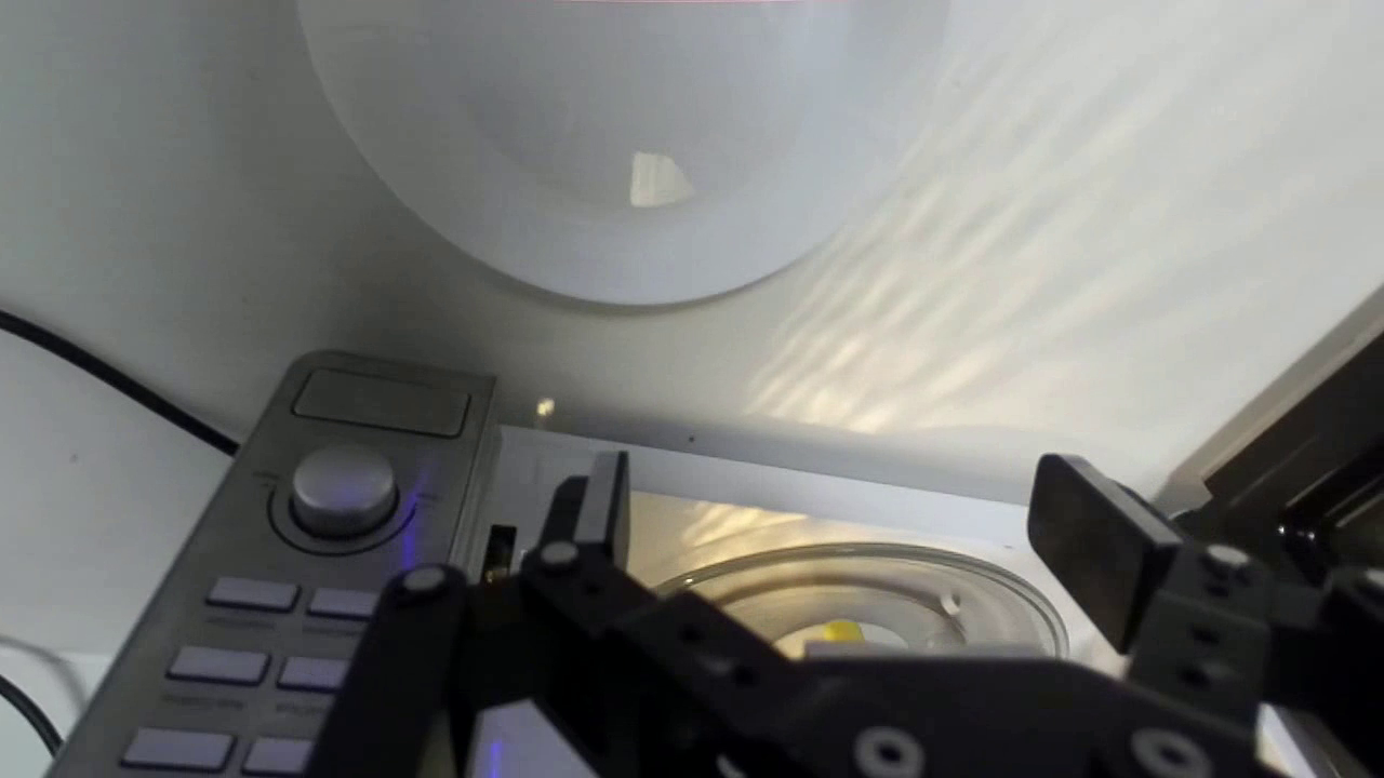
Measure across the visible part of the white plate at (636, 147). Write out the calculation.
Actual size ≈ 18.3 cm
Opposite edges: (361, 151), (904, 151)
Apparent size = 904 − 361 = 543 px
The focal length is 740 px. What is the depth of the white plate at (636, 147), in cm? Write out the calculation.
Distance from the camera = focal length × actual size ÷ apparent size = 740 × 18.3 ÷ 543 = 24.9 cm
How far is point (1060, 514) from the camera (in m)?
0.153
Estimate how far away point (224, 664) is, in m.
0.199
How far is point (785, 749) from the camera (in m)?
0.071
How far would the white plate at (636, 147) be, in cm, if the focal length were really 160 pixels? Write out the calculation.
Distance from the camera = focal length × actual size ÷ apparent size = 160 × 18.3 ÷ 543 = 5.4 cm
